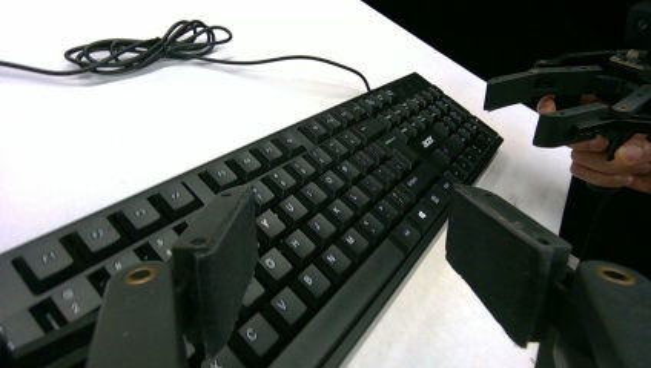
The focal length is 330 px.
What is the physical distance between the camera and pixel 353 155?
0.805ft

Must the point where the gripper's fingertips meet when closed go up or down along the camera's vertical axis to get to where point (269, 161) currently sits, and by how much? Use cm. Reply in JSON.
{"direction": "up", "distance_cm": 2.2}

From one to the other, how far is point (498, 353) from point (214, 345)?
194 mm

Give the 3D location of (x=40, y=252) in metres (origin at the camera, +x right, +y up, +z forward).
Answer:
(-0.114, -0.027, 0.133)

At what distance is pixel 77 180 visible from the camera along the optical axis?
0.599ft

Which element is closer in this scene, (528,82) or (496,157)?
(528,82)

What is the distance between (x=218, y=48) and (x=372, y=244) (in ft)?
0.795

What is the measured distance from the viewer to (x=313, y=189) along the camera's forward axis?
0.208 meters

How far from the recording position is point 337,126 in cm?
25.9

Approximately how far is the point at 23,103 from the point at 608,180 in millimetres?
427

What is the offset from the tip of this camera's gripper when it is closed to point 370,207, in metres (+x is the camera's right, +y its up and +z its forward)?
(0.021, -0.008, 0.111)

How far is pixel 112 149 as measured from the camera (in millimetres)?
204

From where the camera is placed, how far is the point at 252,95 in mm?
287

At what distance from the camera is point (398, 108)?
31.5 cm

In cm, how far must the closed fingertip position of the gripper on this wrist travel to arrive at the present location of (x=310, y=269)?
7.1

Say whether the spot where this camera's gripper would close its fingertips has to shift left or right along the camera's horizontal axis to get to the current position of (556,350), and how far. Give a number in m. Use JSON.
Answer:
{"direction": "right", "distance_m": 0.036}

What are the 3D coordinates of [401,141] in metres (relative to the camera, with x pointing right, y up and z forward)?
(0.064, 0.036, 0.280)

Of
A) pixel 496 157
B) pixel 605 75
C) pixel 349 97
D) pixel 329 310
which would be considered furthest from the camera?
pixel 496 157

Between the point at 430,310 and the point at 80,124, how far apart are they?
0.811 feet

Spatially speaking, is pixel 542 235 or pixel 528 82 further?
pixel 528 82

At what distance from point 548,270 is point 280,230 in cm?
13.3

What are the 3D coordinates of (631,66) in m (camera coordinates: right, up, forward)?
(0.222, 0.086, 0.241)

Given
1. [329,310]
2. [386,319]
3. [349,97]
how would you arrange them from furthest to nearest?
[349,97]
[386,319]
[329,310]

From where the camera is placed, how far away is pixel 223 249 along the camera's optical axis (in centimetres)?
7.4

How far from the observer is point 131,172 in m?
0.198

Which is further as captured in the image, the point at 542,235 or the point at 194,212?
the point at 194,212

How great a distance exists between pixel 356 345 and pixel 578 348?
131mm
